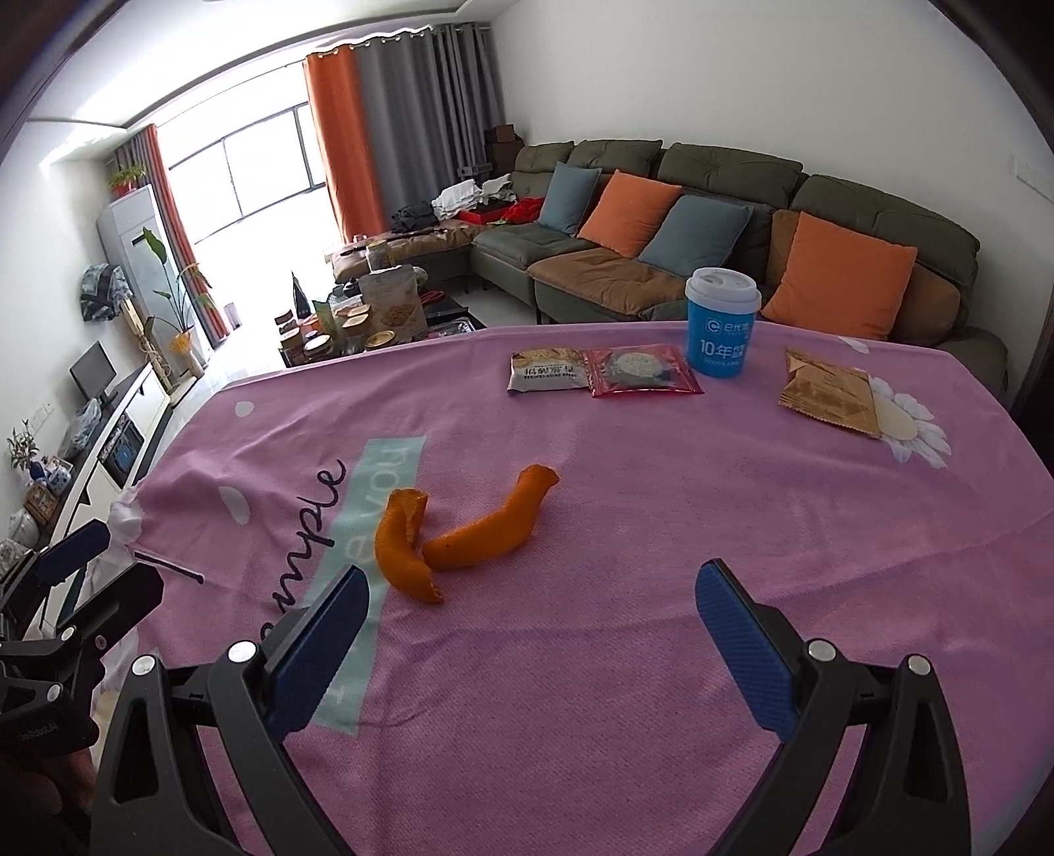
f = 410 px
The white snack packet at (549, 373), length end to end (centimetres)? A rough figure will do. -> 6 cm
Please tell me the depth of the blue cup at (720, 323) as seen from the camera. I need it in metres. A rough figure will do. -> 0.26 m
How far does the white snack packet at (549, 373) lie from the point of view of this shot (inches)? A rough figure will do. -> 12 in
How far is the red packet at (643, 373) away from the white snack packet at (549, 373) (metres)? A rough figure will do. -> 0.07 m
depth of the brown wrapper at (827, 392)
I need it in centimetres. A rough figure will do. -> 24 cm
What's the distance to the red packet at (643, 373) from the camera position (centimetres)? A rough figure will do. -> 29 cm
